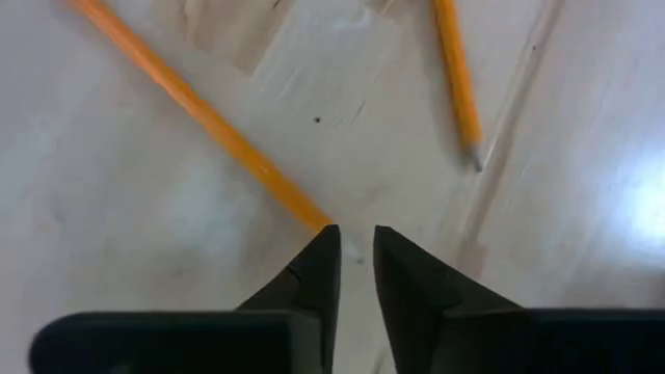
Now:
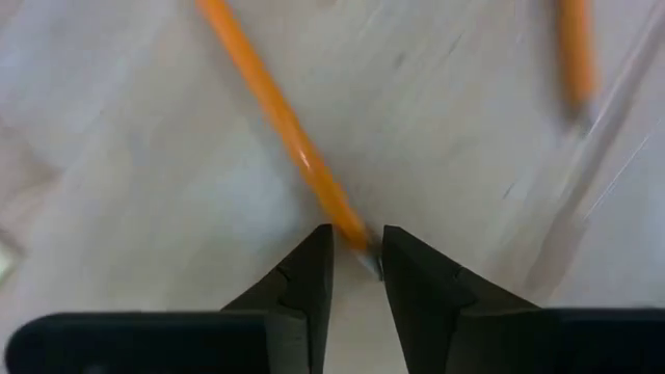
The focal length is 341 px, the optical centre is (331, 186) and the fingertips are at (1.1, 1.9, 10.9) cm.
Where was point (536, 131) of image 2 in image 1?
[439, 175]
